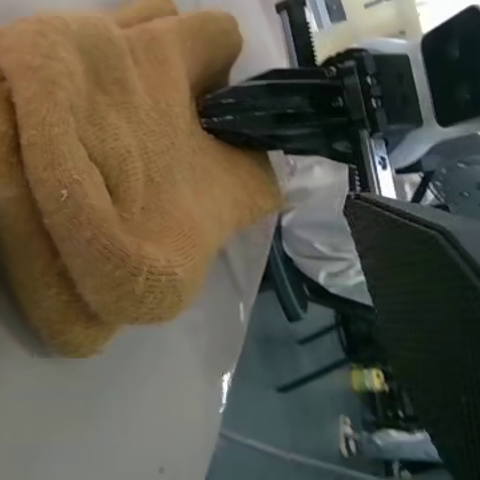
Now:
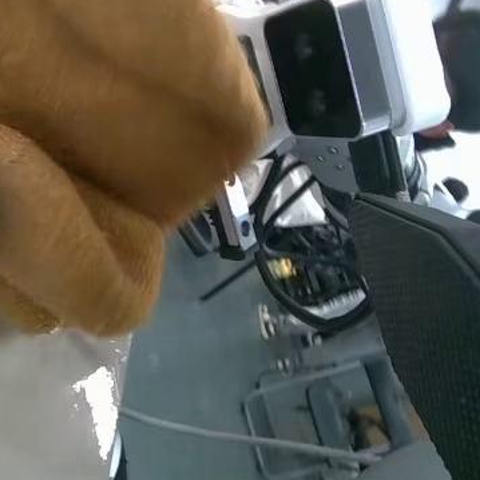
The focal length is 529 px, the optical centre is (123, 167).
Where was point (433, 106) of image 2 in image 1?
out of view
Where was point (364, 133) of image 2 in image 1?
out of view
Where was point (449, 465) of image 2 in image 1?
on the gripper
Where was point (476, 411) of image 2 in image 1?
on the gripper
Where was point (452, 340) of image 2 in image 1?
on the gripper
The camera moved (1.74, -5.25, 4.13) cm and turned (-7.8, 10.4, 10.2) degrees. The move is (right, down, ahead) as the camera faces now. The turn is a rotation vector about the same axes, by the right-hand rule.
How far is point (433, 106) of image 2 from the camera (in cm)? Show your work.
In image 1: out of view, so can't triangulate
Depth ≈ 13.5 cm
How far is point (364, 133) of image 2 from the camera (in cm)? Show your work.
In image 1: out of view, so can't triangulate
Depth ≈ 13.7 cm
